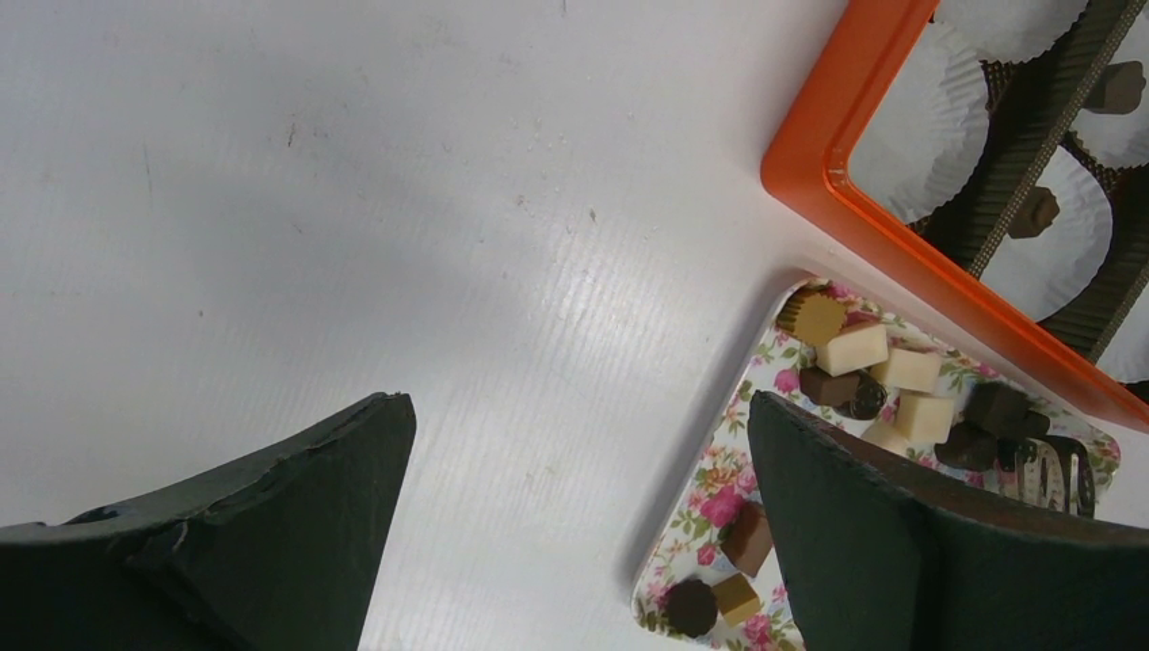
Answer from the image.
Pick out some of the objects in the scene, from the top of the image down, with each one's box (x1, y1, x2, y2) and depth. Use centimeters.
- orange plastic crate: [761, 0, 1149, 433]; 26.2 cm
- white paper plate: [848, 24, 989, 224]; 30.1 cm
- white paper plate: [981, 148, 1112, 320]; 33.8 cm
- dark brown chocolate: [1008, 186, 1060, 239]; 32.1 cm
- floral tray: [633, 279, 1121, 651]; 32.7 cm
- white chocolate: [816, 323, 889, 377]; 31.3 cm
- white chocolate: [870, 347, 942, 393]; 32.4 cm
- dark brown chocolate: [799, 368, 859, 407]; 31.4 cm
- dark brown chocolate: [833, 372, 887, 420]; 32.2 cm
- dark brown chocolate: [965, 382, 1031, 439]; 35.1 cm
- white chocolate: [894, 392, 955, 443]; 33.1 cm
- dark brown chocolate: [935, 422, 997, 472]; 35.2 cm
- dark brown chocolate: [721, 502, 772, 578]; 32.1 cm
- milk chocolate: [713, 574, 763, 627]; 33.0 cm
- dark brown chocolate: [665, 579, 718, 637]; 32.6 cm

